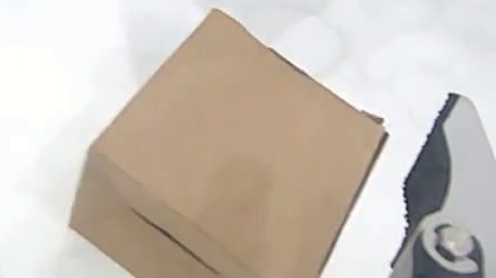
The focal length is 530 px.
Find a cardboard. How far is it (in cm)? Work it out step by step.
Location: (221, 188)
Edges: (124, 108), (329, 252)
Apparent size = √((329 − 124)² + (252 − 108)²) = 251 px
Physical size ≈ 8.0 cm
Distance from the camera = focal length × physical size / apparent size = 530 × 8.0 / 251 = 16.9 cm
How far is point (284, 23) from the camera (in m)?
0.329
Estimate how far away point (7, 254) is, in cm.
21.9
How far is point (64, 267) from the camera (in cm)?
22.1
